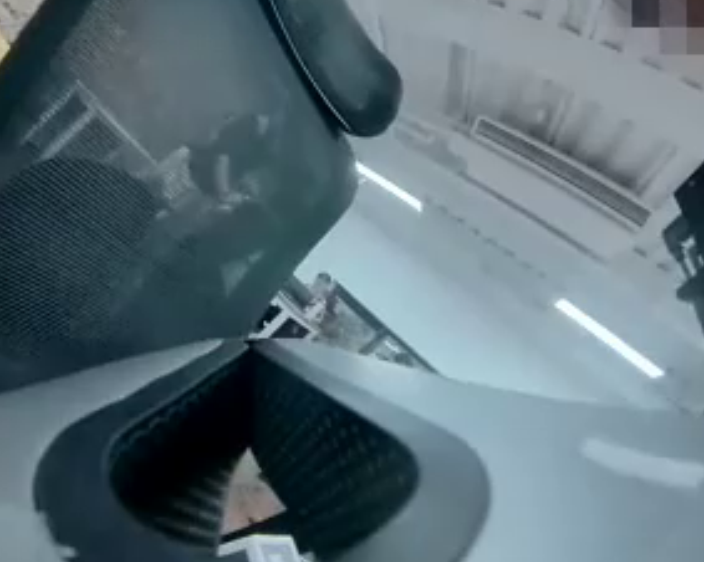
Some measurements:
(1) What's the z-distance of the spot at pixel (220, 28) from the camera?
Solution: Roughly 0.29 m from the viewpoint.
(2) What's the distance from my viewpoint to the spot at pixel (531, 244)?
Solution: Estimated at 3.33 m.
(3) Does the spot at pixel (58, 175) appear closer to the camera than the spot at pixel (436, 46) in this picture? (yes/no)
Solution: Yes.
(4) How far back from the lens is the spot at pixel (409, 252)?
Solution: Estimated at 4.24 m.
